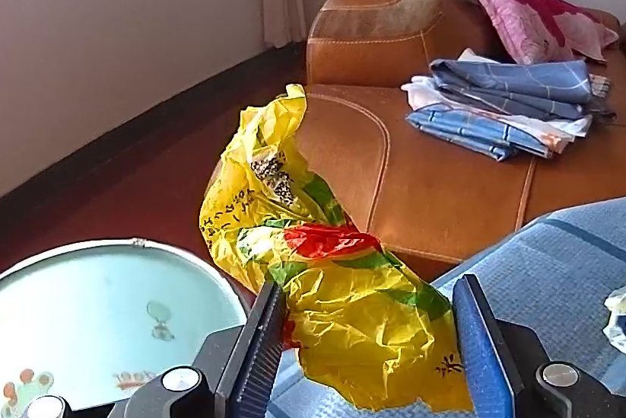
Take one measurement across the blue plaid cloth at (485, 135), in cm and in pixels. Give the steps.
Actual span ≈ 26.0 cm
Edge pixels: (418, 110), (546, 158)
Span in the image = √((546 - 418)² + (158 - 110)²) = 137 px
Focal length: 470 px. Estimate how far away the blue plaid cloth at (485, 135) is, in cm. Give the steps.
Distance from the camera = focal length · actual span / span in the image = 470 · 26.0 / 137 = 89.2 cm
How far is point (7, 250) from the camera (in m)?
1.14
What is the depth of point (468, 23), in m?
1.26
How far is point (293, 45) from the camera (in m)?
2.69
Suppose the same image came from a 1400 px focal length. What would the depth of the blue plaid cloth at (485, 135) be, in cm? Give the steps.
Distance from the camera = focal length · actual span / span in the image = 1400 · 26.0 / 137 = 265.7 cm
